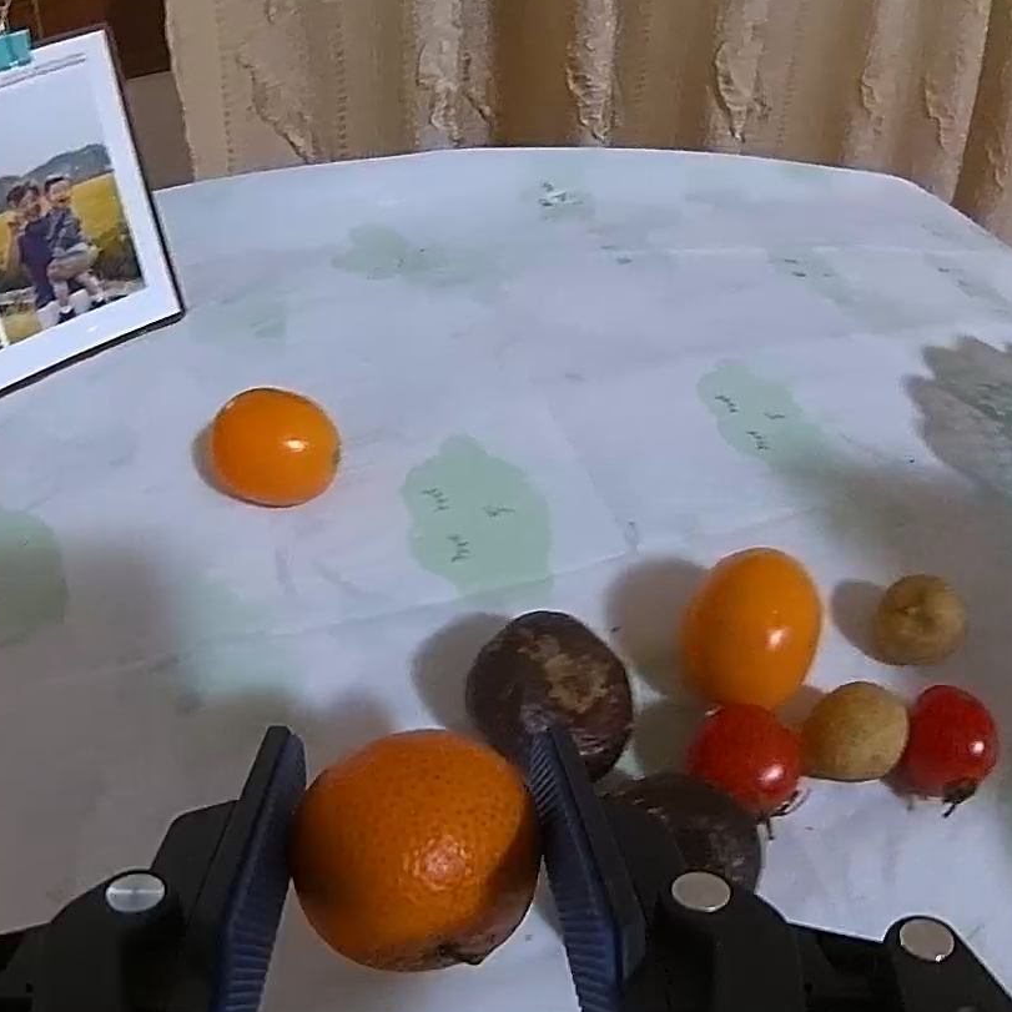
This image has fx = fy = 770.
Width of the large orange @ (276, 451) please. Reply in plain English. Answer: The large orange @ (276, 451) has a width of 1.6 inches.
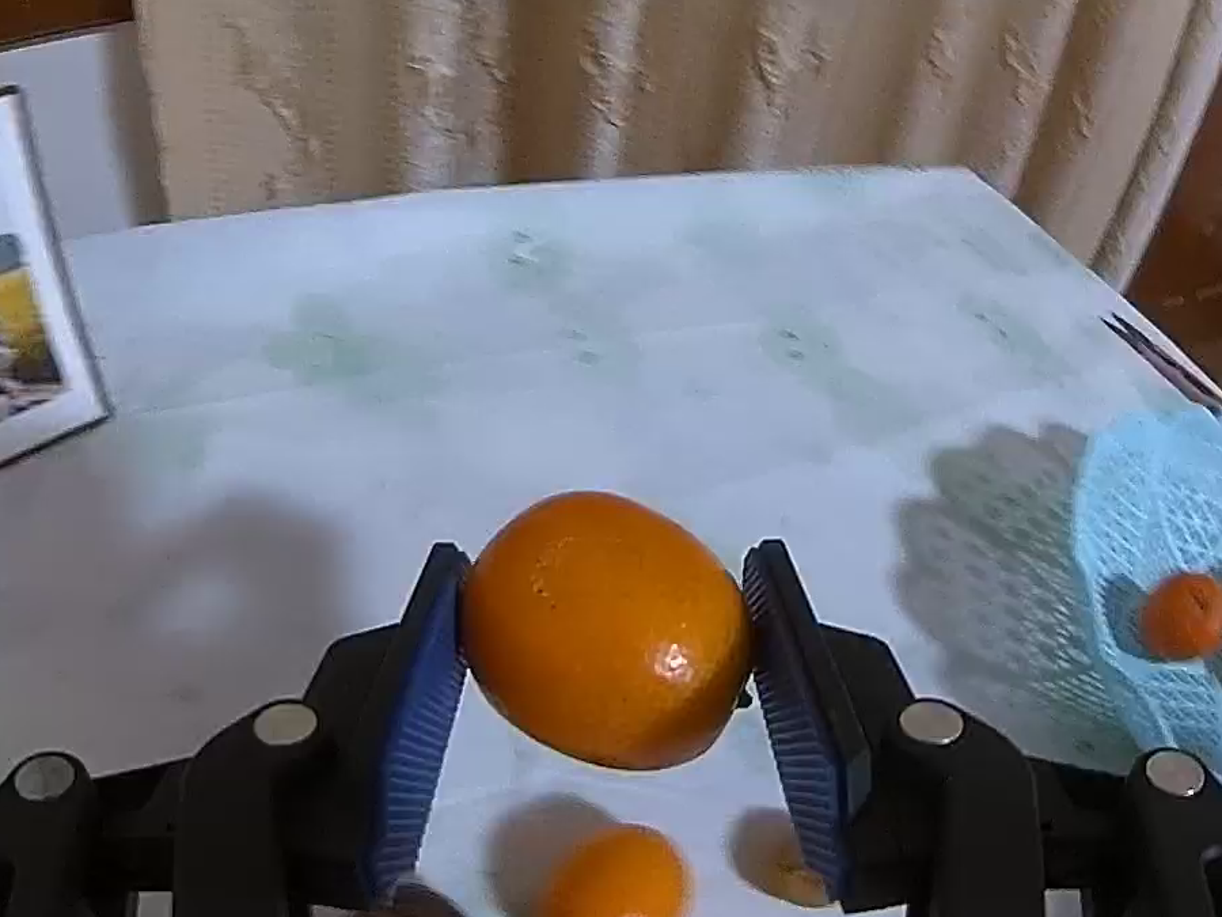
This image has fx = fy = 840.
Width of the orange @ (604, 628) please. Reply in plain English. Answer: The orange @ (604, 628) has a width of 1.5 inches.
